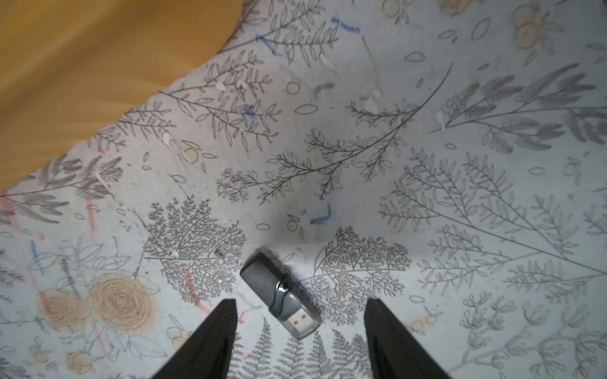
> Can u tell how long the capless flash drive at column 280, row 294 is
5.6 centimeters
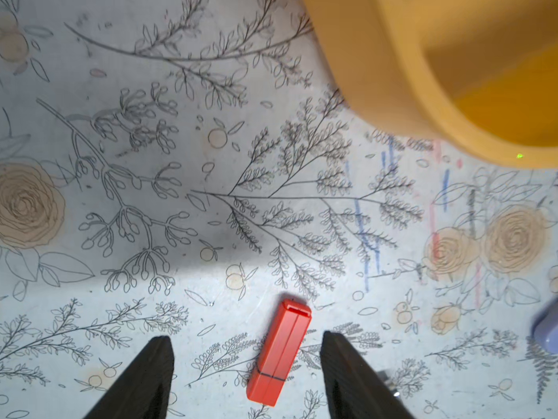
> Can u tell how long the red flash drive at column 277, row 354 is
5.9 centimeters
